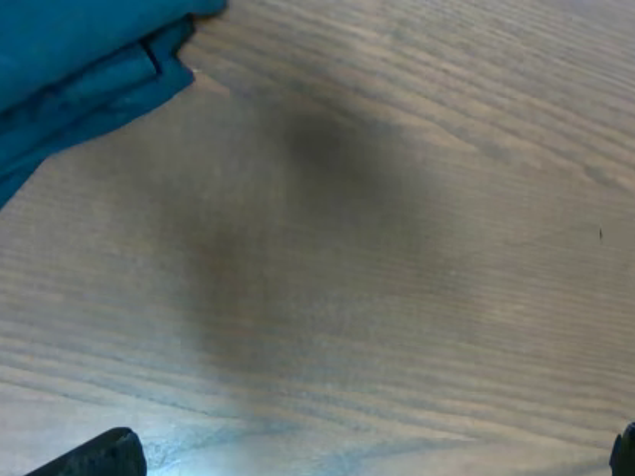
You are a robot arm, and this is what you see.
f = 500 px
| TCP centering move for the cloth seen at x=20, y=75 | left: 15.3 cm; up: 5.7 cm |
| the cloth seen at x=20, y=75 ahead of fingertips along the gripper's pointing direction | 15.5 cm |
